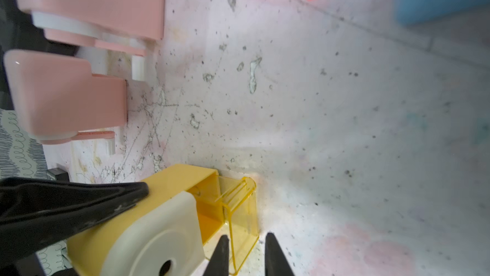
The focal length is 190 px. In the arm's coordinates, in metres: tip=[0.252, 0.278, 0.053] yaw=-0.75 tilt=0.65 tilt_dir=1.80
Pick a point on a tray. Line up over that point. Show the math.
Tray: at (240, 205)
Where the gripper would land: (277, 210)
Error right in the image ≈ -0.019 m
Error up in the image ≈ 0.006 m
Image right, in the arm's axes = (cos(yaw), sin(yaw)) = (cos(-0.75), sin(-0.75)) = (0.732, -0.682)
Image up, in the arm's axes = (-sin(yaw), cos(yaw)) = (0.682, 0.732)
Move = error right * image right + error up * image up = -0.019 * (0.732, -0.682) + 0.006 * (0.682, 0.732) = (-0.010, 0.017) m
New position = tip + move = (0.252, 0.278) + (-0.010, 0.017) = (0.242, 0.295) m
Distance to move = sqrt((-0.010)^2 + 0.017^2) = 0.01972 m
Lined up before moving (within 0.02 m)? 0.01972 < 0.02, so yes
